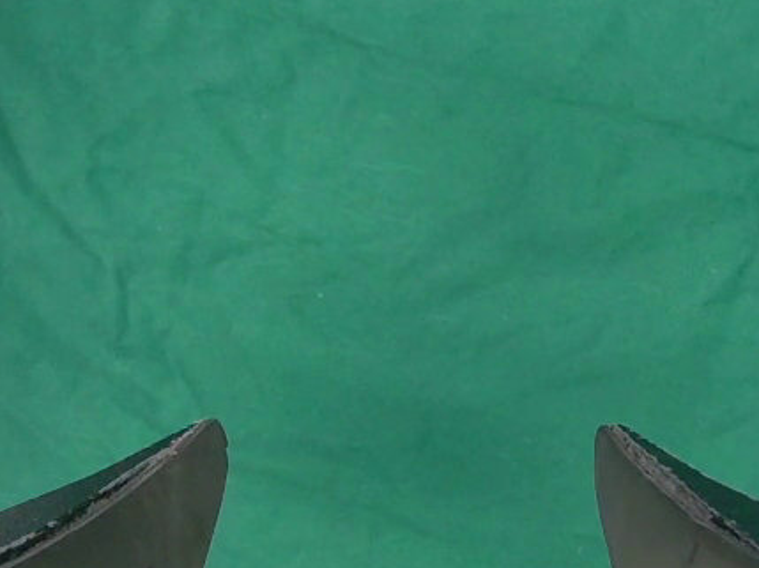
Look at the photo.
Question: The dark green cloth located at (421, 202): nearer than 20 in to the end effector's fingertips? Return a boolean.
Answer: True

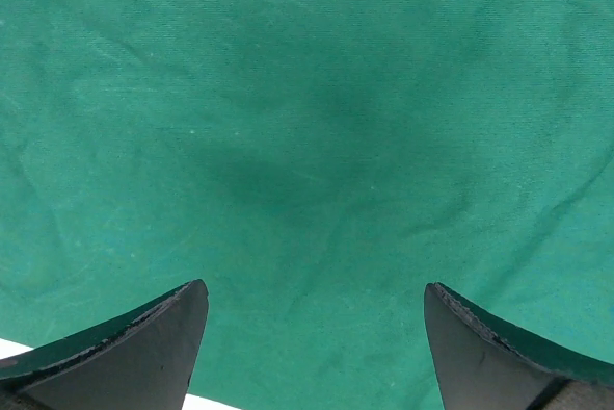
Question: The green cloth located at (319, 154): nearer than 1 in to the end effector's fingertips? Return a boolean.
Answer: False

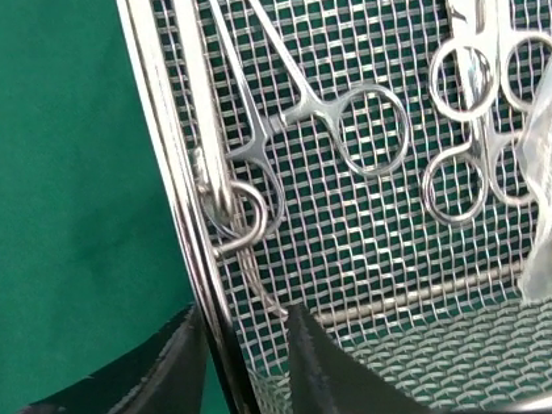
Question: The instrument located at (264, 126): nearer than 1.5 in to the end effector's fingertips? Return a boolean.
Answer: False

